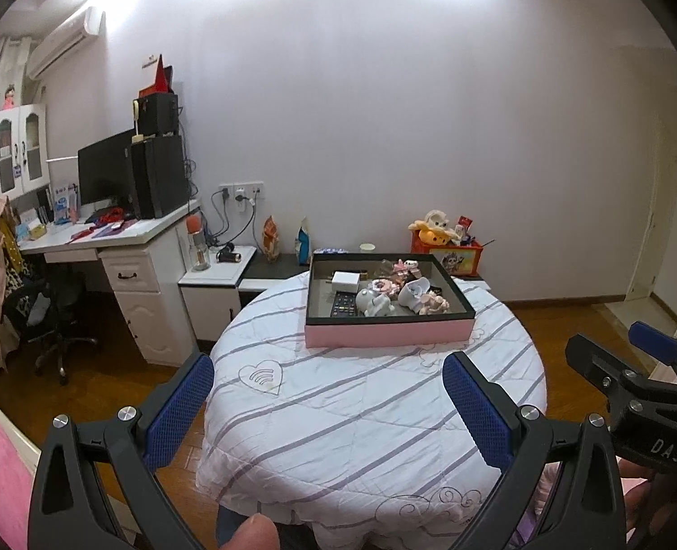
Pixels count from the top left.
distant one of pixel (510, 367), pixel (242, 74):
Pixel (242, 74)
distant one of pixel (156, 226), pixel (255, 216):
Pixel (255, 216)
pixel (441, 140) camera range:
121.7 centimetres
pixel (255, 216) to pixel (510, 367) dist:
132.3 centimetres
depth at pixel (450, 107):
113.2 centimetres
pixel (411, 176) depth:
130.6 centimetres
